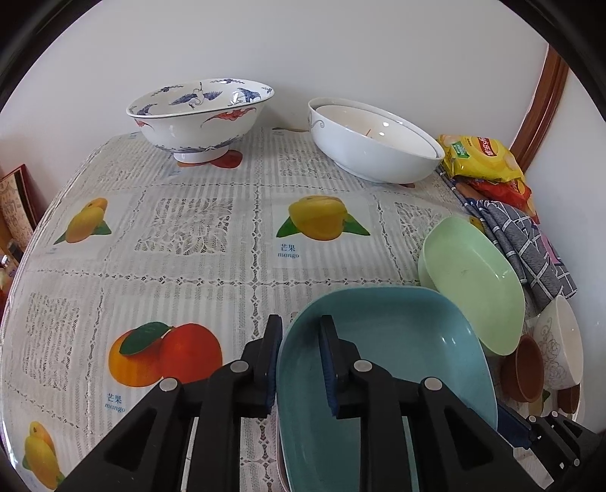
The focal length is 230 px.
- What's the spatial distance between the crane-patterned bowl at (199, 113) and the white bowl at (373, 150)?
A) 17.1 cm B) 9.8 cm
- A) 17.1 cm
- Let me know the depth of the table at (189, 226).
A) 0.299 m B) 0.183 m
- B) 0.183 m
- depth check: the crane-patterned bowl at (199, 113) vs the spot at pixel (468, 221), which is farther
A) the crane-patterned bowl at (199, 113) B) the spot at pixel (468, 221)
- B) the spot at pixel (468, 221)
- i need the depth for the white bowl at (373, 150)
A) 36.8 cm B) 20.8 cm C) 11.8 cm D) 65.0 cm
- B) 20.8 cm
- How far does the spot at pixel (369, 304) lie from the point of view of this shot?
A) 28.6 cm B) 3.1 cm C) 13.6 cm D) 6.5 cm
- C) 13.6 cm
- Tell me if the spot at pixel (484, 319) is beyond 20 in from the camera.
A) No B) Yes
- A) No
